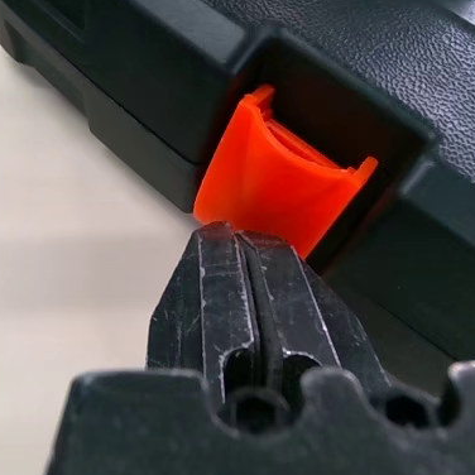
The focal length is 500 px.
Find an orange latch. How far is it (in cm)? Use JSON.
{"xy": [274, 187], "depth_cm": 9.2}
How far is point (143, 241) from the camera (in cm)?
13.9
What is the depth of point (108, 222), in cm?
14.0
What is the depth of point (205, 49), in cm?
9.2
